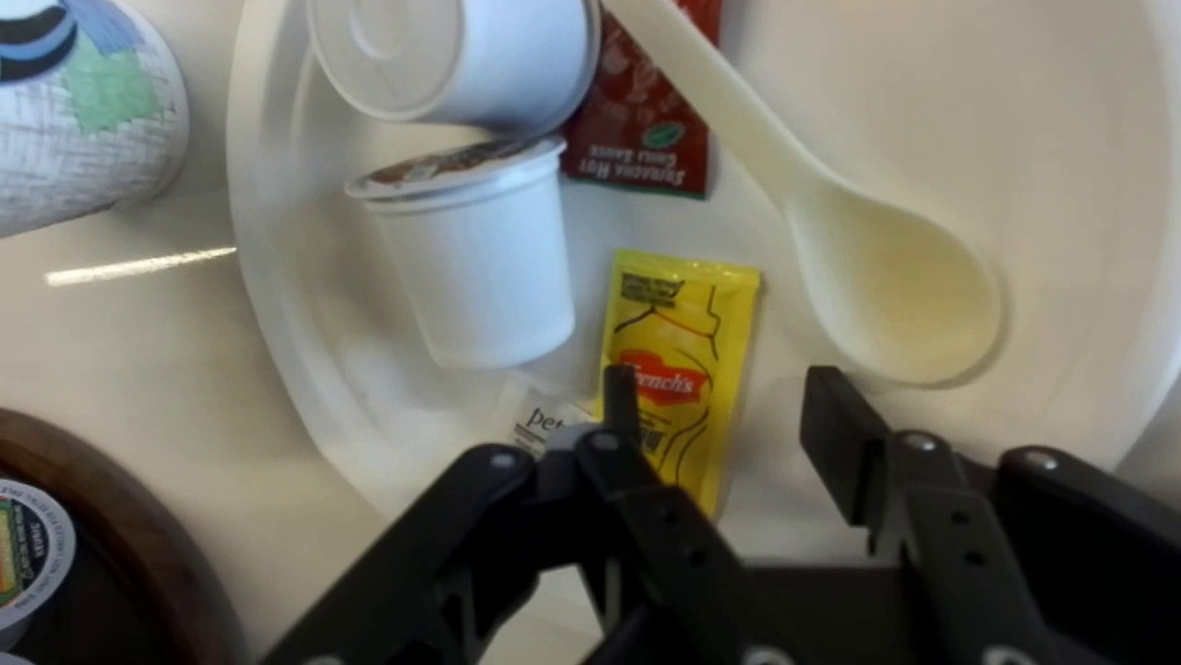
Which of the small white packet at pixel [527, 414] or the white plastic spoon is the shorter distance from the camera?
the white plastic spoon
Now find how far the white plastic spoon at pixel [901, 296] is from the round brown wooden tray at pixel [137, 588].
around 10.0 inches
